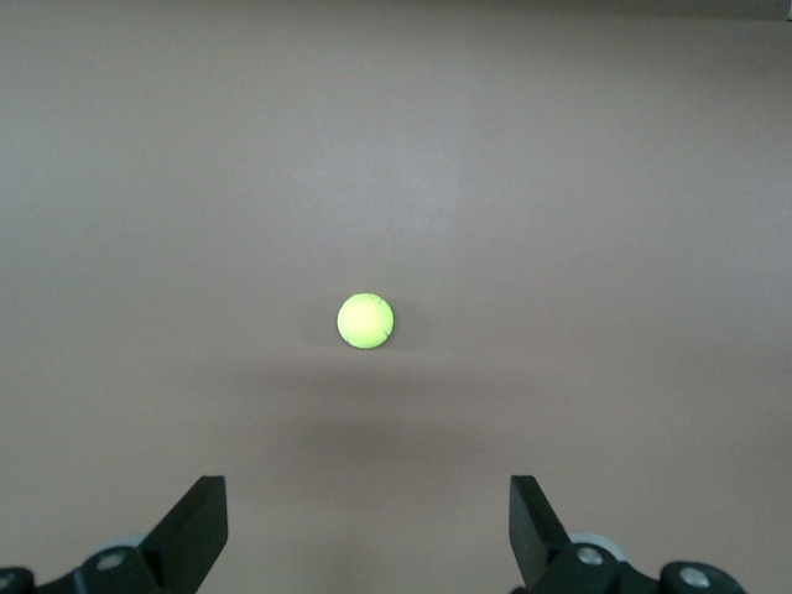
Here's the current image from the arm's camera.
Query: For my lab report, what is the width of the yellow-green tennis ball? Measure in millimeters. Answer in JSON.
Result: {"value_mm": 64}
